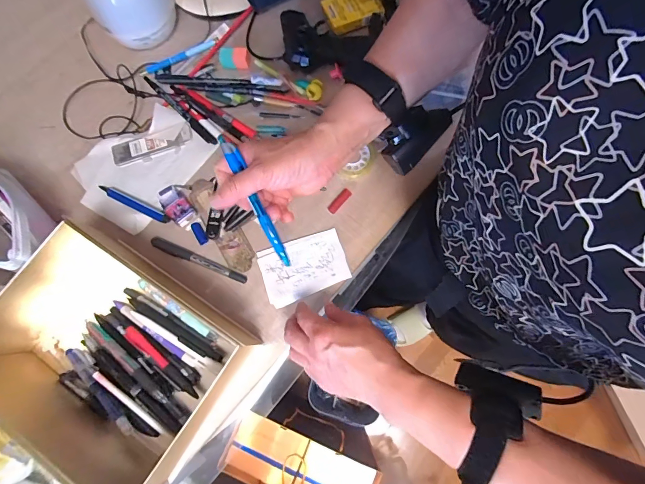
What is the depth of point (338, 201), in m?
0.475
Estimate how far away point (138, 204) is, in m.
0.470
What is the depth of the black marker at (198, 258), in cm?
46.0
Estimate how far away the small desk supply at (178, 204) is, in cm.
47.9
